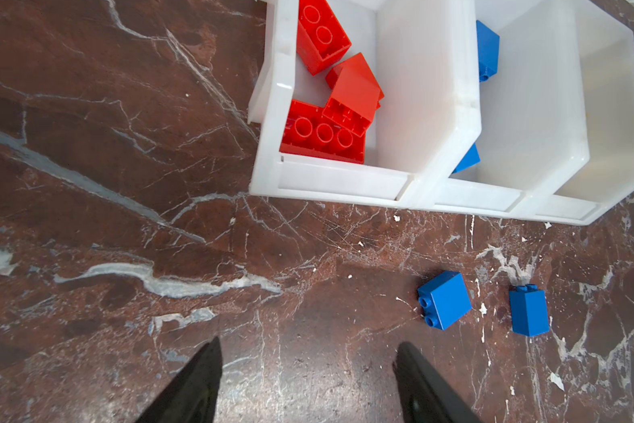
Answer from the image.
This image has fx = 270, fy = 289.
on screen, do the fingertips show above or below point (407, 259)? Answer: below
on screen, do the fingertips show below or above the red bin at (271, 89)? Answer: below
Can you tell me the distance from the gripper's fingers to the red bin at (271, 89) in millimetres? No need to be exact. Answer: 104
